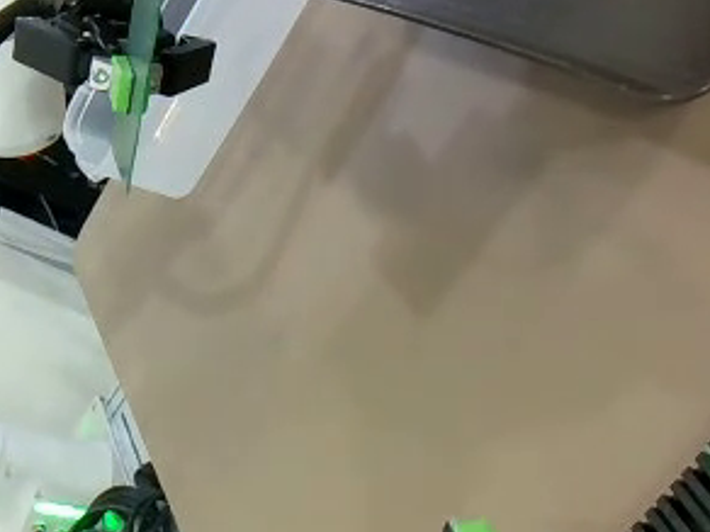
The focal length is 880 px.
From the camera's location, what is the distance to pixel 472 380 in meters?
0.483

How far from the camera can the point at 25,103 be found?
662 mm

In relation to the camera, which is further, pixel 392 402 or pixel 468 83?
pixel 468 83

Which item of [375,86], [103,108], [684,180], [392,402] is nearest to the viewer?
[684,180]

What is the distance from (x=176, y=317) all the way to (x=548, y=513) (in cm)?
45.4

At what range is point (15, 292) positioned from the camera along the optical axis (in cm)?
202.3

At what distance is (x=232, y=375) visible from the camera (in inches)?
26.36

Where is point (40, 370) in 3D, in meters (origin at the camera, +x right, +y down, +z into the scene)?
(-0.786, 0.263, 2.103)

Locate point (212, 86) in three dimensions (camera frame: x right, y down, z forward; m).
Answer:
(-0.129, -0.168, 0.799)

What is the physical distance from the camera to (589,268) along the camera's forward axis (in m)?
0.452

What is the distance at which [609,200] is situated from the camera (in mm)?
458

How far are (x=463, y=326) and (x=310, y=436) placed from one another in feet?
0.444

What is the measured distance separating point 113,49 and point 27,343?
1.714 m

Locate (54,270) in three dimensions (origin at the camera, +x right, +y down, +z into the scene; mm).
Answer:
(-809, 10, 2290)

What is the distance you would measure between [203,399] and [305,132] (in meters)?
0.237

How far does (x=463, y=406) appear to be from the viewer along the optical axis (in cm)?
48.0

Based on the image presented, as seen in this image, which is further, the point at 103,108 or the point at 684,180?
the point at 103,108

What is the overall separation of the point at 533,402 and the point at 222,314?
338 millimetres

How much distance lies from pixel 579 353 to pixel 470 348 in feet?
0.253

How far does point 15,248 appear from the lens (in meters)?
2.229

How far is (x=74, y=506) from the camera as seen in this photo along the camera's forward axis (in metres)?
0.974

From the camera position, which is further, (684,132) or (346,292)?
(346,292)

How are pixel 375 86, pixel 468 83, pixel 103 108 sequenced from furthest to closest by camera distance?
pixel 103 108
pixel 375 86
pixel 468 83
